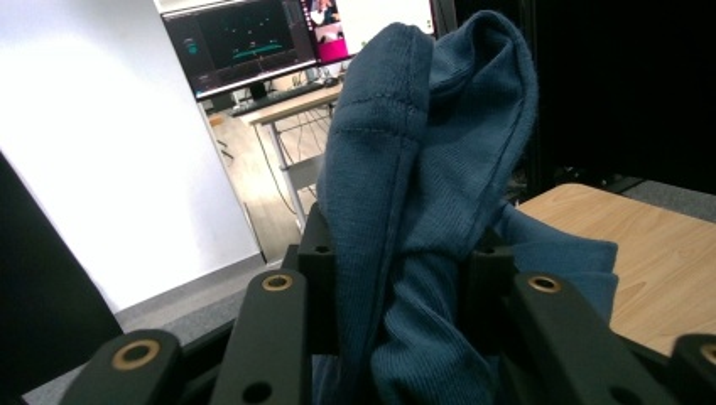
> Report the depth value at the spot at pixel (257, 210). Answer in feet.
About 8.5 ft.
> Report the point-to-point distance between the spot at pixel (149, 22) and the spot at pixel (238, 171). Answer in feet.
About 7.3 ft.
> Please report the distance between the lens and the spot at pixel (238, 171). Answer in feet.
About 11.8 ft.
